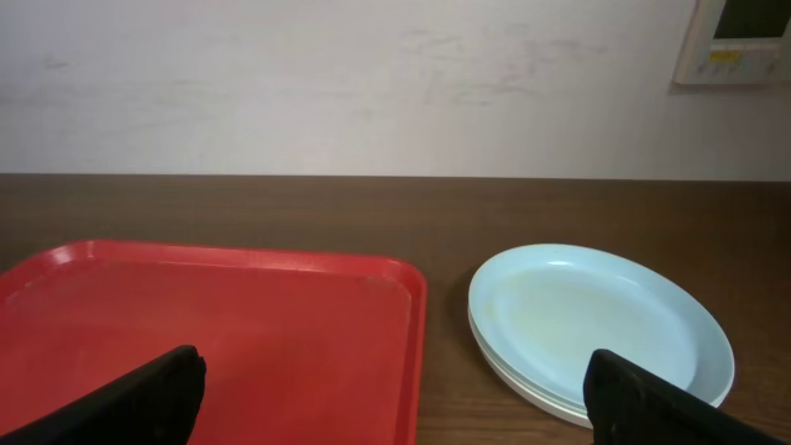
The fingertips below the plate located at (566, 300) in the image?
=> Yes
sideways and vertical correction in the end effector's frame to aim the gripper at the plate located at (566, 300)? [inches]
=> Right 6.1 inches and down 5.6 inches
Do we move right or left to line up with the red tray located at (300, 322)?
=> Left
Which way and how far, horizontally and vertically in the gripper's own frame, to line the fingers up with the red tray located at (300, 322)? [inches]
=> Left 3.2 inches and down 6.0 inches
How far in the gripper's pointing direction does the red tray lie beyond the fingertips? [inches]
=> 8.2 inches
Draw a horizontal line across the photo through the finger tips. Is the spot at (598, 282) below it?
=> No
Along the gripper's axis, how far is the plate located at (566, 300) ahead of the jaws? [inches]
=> 8.8 inches
